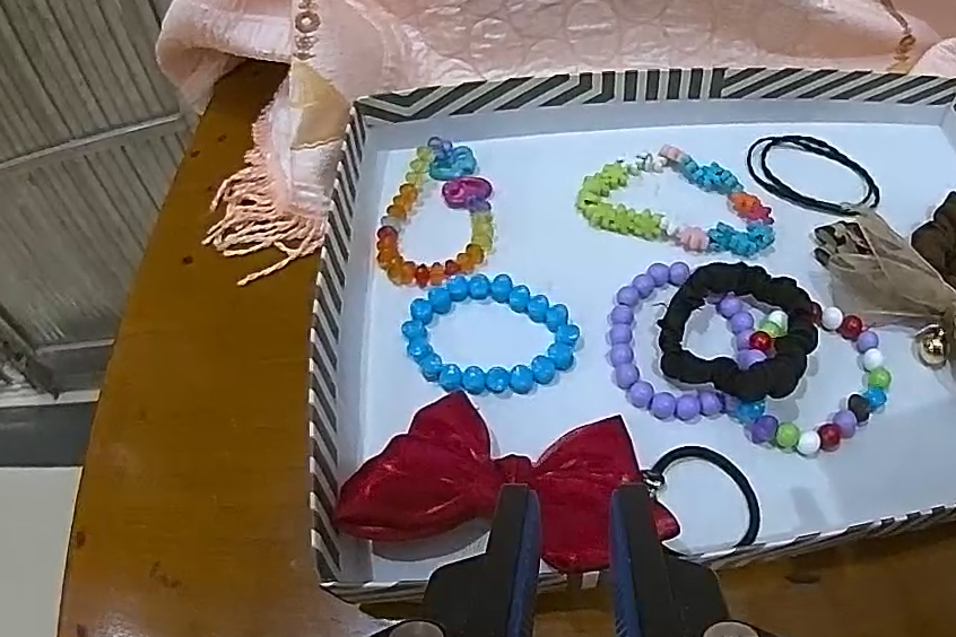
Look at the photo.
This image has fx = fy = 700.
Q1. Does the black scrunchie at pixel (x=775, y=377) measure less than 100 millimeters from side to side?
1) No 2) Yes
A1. 2

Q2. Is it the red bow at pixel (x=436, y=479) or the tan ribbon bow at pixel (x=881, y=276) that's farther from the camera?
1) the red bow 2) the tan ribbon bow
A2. 2

